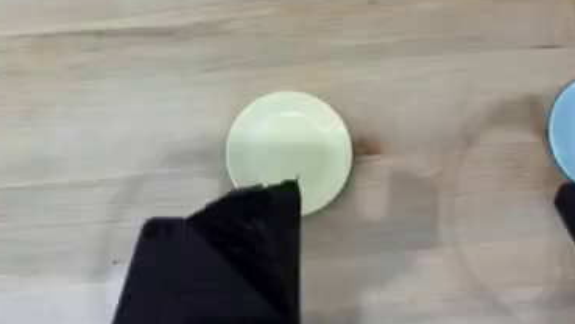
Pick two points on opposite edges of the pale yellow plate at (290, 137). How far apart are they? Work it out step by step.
Real span: about 11.4 cm
Opposite edges: (234, 124), (349, 172)
Apparent span = sqrt((349 - 234)^2 + (172 - 124)^2) = 125 px
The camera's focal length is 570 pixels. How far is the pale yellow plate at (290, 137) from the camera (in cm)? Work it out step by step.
Depth = focal length * real span / apparent span = 570 * 11.4 / 125 = 52.0 cm
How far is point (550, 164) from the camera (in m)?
0.544
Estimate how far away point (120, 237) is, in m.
0.511
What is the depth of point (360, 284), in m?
0.523
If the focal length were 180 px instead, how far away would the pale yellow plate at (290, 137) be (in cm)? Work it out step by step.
Depth = focal length * real span / apparent span = 180 * 11.4 / 125 = 16.4 cm
